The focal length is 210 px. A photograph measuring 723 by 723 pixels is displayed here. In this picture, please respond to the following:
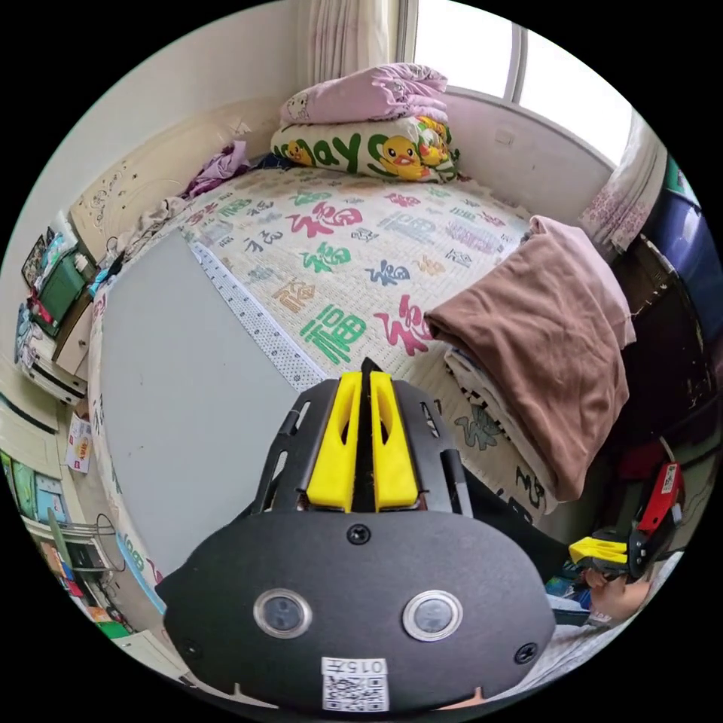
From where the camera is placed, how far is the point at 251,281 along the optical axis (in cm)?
49.0

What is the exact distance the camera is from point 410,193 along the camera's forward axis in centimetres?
76.0

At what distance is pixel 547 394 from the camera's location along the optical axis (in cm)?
27.9

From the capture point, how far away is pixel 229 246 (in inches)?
22.56

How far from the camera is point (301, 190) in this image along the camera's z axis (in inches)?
29.79

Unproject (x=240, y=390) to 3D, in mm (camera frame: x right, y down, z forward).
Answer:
(-236, 41, 365)

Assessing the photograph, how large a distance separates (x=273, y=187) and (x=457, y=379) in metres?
1.244

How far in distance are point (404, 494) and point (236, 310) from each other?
1.732ft

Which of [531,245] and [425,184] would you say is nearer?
[531,245]

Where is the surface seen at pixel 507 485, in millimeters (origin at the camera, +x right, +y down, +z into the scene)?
(267, 215, 301)

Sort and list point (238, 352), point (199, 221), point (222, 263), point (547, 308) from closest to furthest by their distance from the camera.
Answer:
1. point (547, 308)
2. point (238, 352)
3. point (222, 263)
4. point (199, 221)

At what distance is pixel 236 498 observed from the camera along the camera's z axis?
283 mm

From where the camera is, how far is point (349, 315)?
0.442 metres

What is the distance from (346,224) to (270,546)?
76.3 cm

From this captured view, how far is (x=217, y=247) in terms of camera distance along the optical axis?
578mm

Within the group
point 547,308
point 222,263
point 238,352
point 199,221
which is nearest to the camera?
point 547,308

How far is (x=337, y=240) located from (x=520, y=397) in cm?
60.4

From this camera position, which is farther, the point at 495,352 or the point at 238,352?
the point at 238,352

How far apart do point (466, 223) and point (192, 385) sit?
40.68 inches

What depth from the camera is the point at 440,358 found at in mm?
404

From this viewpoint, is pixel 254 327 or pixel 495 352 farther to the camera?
pixel 254 327

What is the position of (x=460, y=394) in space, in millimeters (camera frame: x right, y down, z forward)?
(185, 48, 378)

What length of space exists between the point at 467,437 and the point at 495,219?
1.008m
